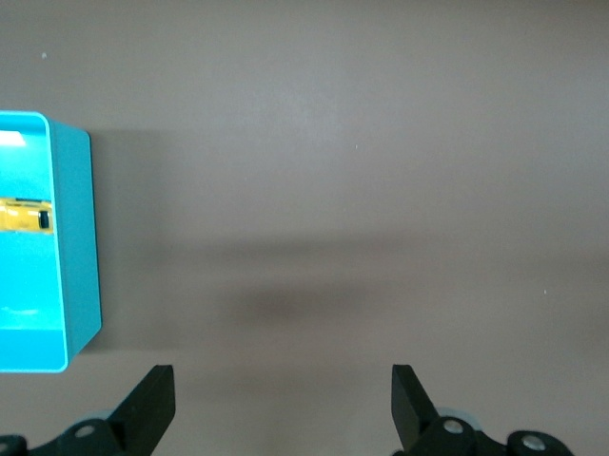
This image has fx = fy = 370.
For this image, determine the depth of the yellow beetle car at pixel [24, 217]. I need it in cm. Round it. 48 centimetres.
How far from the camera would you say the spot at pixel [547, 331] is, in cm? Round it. Its depth is about 58 centimetres.
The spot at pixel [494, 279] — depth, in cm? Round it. Its depth is about 56 centimetres.
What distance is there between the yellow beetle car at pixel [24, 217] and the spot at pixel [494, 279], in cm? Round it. That's roughly 66 centimetres.
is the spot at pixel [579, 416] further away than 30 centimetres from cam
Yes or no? yes
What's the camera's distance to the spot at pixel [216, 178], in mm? I'd say 517 millimetres.
